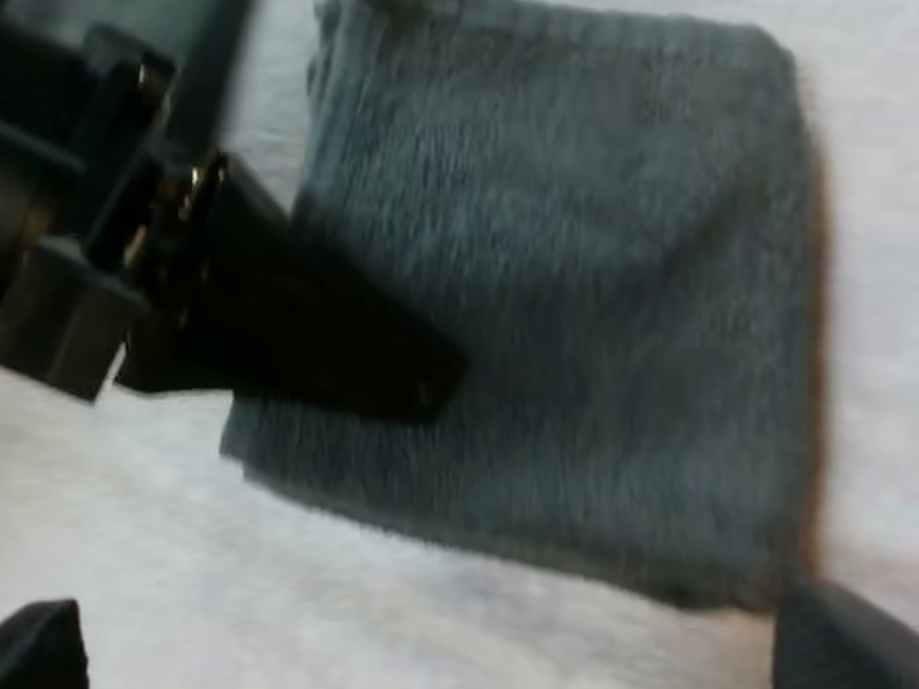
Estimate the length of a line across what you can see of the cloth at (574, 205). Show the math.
Actual span ≈ 17.3 cm
Endpoints: (495, 553), (618, 15)
Span in pixels = √((618 - 495)² + (553 - 15)²) = 552 px
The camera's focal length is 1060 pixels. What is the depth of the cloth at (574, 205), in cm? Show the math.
Depth = focal length × actual span / span in pixels = 1060 × 17.3 / 552 = 33.2 cm
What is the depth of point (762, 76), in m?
0.31
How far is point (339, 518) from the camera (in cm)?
35.1
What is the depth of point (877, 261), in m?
0.29
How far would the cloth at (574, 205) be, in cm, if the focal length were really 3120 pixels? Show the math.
Depth = focal length × actual span / span in pixels = 3120 × 17.3 / 552 = 97.8 cm
